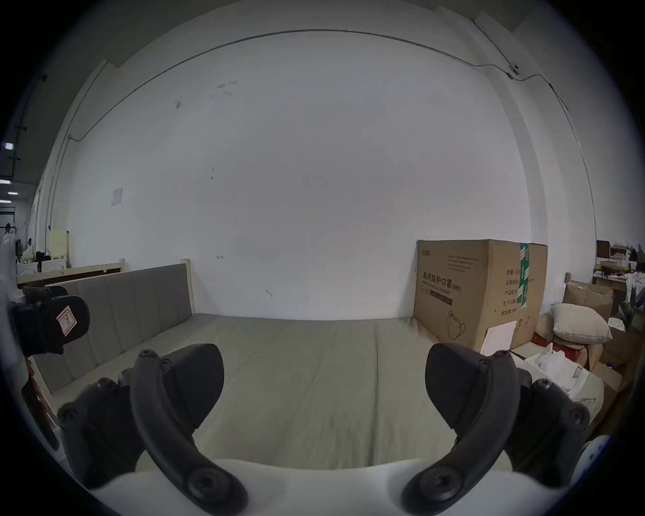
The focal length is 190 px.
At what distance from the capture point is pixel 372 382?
0.54 m

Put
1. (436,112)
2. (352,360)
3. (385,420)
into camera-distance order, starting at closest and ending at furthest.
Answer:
(385,420)
(352,360)
(436,112)

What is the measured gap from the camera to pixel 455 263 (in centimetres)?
72.5

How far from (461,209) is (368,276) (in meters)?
0.83

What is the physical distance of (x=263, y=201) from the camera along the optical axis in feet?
3.60

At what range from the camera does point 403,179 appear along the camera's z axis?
1.07 m

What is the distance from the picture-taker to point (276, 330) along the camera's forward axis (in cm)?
96.0

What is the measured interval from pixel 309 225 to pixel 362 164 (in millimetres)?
507

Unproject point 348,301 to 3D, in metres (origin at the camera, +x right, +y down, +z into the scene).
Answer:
(0.159, 0.265, 1.135)

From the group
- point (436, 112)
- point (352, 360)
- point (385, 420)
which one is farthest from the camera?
point (436, 112)

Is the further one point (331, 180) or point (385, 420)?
point (331, 180)

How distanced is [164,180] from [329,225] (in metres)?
1.36

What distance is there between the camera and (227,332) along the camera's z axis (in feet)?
2.90

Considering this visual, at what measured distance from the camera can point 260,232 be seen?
111.2 cm

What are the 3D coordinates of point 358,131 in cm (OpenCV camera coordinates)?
(23.3, -82.5, 105.2)

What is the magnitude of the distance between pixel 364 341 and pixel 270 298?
61.7cm

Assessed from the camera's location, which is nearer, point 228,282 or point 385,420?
point 385,420

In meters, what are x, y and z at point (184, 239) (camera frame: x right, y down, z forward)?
(-0.976, -0.136, 1.115)

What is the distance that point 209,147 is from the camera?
106.7 centimetres

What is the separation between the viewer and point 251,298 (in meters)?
1.14

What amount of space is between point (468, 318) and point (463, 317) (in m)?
0.04

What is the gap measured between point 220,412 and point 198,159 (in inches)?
58.34

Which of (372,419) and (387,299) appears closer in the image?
(372,419)
